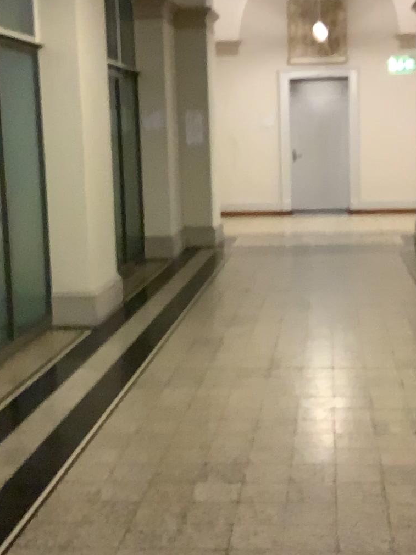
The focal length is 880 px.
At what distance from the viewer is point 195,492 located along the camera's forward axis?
3.76 meters

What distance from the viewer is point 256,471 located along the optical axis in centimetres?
395

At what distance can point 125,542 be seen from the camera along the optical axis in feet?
11.0

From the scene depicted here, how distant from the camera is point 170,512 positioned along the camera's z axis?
3577 mm

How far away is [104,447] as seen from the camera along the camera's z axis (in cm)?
434
